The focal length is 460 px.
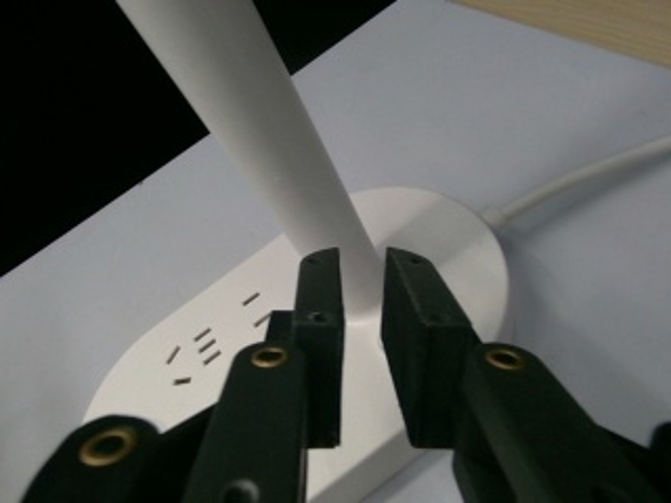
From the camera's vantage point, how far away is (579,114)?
0.22m

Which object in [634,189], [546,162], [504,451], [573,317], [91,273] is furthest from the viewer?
[91,273]

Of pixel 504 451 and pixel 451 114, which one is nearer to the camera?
pixel 504 451

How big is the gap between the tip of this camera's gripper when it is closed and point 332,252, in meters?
0.01

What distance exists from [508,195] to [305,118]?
133 millimetres

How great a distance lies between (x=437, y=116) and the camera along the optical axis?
258mm

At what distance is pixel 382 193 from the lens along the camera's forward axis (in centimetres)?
19.5

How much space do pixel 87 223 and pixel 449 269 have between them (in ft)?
0.91

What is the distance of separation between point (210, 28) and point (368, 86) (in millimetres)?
231

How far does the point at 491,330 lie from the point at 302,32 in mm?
306

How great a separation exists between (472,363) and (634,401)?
110 millimetres

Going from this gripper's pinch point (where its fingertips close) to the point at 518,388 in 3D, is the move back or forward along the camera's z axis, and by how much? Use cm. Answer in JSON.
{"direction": "back", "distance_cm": 4.9}

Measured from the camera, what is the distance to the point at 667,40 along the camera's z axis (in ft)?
0.84

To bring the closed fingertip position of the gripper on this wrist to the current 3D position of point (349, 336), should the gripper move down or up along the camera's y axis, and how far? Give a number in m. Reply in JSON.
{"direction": "down", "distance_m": 0.023}

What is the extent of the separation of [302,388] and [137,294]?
0.747 ft

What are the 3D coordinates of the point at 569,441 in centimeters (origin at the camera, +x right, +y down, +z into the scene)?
(2.7, 2.2, 5.4)

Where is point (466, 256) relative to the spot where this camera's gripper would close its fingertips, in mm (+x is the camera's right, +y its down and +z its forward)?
(42, -5, 51)

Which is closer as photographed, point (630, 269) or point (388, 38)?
point (630, 269)

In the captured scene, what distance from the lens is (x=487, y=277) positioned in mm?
156

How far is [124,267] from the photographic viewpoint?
0.28 meters

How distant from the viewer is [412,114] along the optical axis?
0.27 m

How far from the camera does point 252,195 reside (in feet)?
0.91

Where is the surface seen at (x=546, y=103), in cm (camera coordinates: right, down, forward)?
(10.7, -7.5, 23.5)

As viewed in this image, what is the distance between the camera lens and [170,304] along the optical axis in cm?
24.6

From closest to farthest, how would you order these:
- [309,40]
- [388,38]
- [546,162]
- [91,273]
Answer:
[546,162] → [91,273] → [388,38] → [309,40]

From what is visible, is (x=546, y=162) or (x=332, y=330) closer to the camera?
(x=332, y=330)

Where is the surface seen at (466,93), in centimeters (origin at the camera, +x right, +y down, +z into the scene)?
(7.4, -9.0, 26.1)
